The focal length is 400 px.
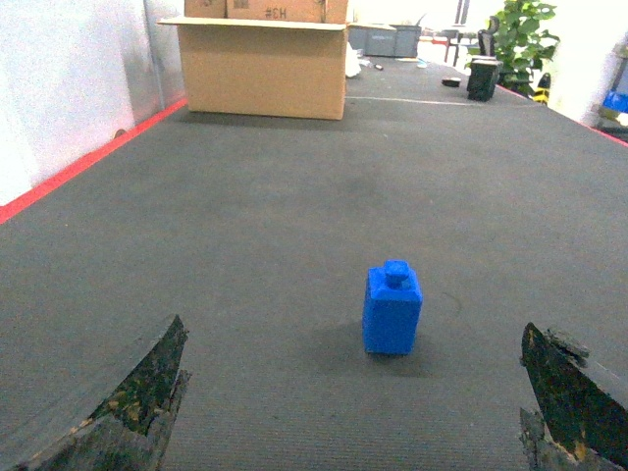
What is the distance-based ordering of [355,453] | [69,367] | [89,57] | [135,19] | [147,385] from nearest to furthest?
[147,385] → [355,453] → [69,367] → [89,57] → [135,19]

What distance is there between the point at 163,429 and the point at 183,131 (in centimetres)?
102.4

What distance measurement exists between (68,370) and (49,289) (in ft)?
0.47

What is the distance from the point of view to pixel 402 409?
1.091ft

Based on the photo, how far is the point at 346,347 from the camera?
1.273 ft

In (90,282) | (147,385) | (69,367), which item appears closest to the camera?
(147,385)

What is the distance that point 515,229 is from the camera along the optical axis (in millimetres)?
617

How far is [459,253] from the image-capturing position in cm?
54.7

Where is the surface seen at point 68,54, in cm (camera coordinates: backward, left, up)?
(-77.7, 50.0, 37.8)

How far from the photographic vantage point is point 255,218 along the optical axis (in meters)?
0.62

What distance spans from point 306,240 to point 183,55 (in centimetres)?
81.9

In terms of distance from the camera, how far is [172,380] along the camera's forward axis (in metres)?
0.09

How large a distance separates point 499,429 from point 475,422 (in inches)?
0.76

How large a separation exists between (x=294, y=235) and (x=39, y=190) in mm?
477

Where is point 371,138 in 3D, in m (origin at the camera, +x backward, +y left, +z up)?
(-1.013, -0.125, 0.273)

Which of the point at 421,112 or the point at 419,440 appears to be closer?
the point at 419,440

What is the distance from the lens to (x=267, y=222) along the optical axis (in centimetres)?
60.8

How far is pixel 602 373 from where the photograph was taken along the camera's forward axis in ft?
0.26

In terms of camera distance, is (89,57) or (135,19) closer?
(89,57)

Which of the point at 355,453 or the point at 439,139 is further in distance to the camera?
the point at 439,139

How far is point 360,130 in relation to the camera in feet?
3.56

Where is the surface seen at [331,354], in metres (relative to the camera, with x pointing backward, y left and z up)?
(-0.380, -0.009, -0.105)

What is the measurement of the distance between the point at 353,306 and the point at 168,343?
360 millimetres
